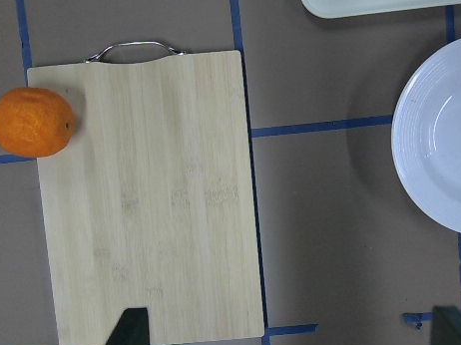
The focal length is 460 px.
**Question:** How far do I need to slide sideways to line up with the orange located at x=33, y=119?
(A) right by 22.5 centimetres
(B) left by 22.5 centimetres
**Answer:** B

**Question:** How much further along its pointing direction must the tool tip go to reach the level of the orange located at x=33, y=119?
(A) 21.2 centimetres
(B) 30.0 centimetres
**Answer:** B

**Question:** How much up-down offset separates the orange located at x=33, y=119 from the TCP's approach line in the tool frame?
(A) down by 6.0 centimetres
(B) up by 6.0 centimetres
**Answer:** B

